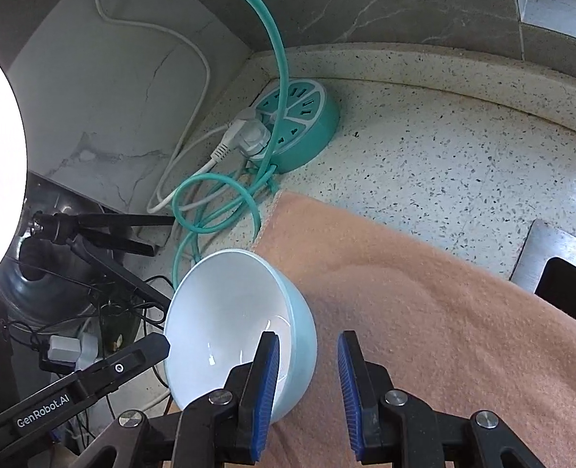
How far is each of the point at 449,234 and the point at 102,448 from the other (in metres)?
0.222

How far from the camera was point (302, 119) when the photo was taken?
0.286 m

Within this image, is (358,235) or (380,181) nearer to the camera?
(358,235)

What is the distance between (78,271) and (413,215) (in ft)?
1.711

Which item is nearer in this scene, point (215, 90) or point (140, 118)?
point (140, 118)

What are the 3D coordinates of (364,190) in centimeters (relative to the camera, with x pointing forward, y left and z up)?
(24.8, -6.4, 3.8)

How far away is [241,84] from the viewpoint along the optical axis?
387 millimetres

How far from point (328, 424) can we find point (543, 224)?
7.76 inches

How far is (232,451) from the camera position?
0.058 meters

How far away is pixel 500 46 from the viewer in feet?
0.507

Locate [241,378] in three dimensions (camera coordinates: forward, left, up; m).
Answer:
(0.088, 0.016, -0.046)

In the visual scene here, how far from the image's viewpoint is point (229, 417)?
6.9cm

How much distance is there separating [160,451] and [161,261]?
0.371 m

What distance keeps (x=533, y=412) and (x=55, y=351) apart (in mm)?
548

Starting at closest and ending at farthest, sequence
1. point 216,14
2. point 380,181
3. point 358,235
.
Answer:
point 358,235
point 380,181
point 216,14

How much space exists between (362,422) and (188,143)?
1.290 feet

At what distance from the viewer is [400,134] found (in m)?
0.248

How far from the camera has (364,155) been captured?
0.861ft

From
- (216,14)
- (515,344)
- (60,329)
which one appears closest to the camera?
(515,344)

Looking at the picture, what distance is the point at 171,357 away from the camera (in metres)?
0.170

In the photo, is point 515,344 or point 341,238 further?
point 341,238

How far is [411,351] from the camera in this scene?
0.149m

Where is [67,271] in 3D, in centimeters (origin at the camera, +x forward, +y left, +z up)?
(42.3, 38.8, -5.5)
